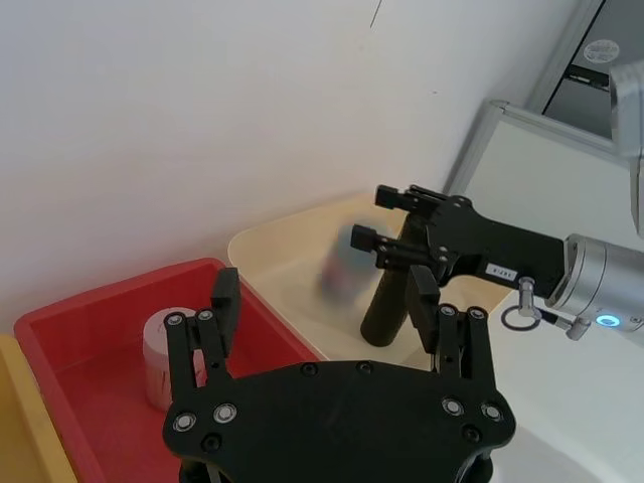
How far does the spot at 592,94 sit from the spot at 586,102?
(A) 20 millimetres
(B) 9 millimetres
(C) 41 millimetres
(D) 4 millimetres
(A)
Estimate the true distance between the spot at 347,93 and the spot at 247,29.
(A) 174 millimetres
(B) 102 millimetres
(A)
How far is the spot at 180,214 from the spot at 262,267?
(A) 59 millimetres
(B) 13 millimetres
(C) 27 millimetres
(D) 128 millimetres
(D)
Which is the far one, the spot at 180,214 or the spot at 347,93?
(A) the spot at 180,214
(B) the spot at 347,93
(B)
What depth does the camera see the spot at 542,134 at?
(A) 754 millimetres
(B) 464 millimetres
(A)
